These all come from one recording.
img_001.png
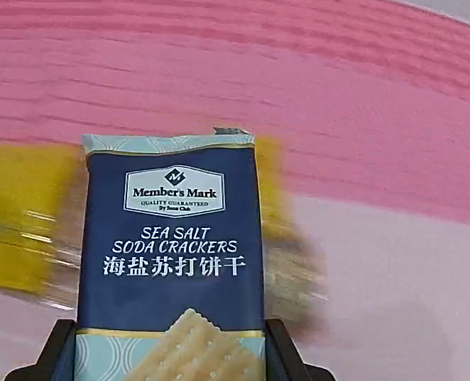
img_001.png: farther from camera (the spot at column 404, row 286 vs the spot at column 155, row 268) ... The spot at column 404, row 286.
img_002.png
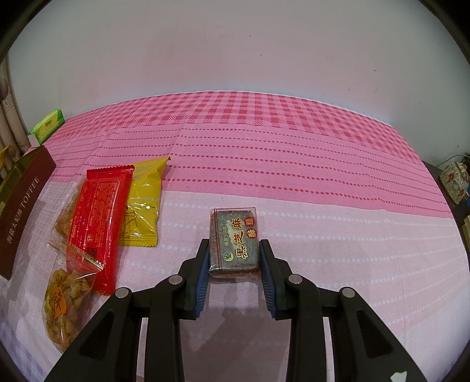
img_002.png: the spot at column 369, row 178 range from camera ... 0.180 m.
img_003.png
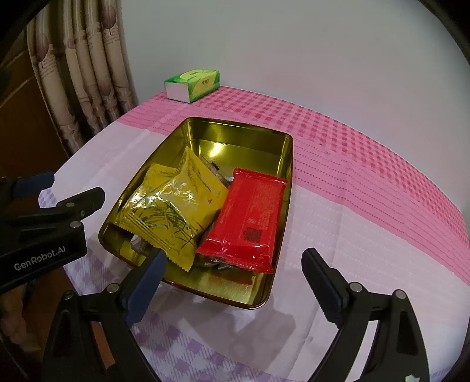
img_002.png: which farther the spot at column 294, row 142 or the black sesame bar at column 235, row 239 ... The spot at column 294, row 142.
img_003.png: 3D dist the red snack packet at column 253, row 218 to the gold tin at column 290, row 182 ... 0.067 m.
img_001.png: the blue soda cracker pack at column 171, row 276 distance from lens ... 0.114 m.
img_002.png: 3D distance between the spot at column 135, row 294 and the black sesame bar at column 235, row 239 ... 0.066 m.
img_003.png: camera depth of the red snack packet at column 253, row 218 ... 0.160 m.
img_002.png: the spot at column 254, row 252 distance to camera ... 0.105 m.
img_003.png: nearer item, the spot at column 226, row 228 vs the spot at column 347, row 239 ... The spot at column 226, row 228.
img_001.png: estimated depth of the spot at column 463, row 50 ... 0.391 m.
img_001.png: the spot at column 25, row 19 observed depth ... 0.355 m.
